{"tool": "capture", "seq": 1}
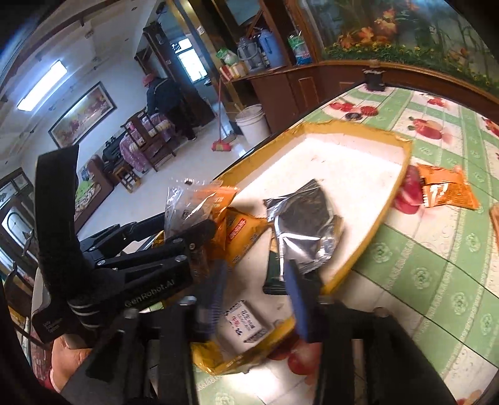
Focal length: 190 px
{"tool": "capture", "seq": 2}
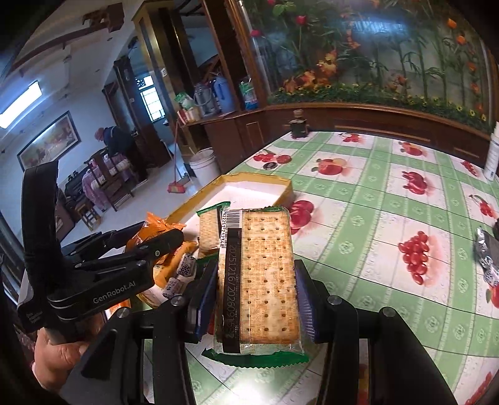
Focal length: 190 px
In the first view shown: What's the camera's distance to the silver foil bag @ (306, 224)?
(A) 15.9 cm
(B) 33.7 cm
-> (A)
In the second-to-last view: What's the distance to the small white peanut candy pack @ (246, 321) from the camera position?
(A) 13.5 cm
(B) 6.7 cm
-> (A)
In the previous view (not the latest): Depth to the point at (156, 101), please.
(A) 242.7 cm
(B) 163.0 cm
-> (A)
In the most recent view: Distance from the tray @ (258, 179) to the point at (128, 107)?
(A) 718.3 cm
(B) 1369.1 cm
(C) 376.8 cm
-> (C)
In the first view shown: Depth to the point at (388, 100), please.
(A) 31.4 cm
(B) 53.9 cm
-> (A)
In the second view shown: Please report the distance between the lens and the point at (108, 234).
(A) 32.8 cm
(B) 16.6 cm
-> (B)
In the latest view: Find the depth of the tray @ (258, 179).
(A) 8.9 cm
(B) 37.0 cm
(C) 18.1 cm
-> (B)
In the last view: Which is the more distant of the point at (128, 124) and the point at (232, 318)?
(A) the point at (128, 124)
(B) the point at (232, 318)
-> (A)
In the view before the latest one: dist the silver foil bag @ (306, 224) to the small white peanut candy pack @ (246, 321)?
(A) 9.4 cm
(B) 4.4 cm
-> (A)
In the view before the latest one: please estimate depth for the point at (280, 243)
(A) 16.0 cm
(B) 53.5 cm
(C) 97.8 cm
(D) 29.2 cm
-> (A)
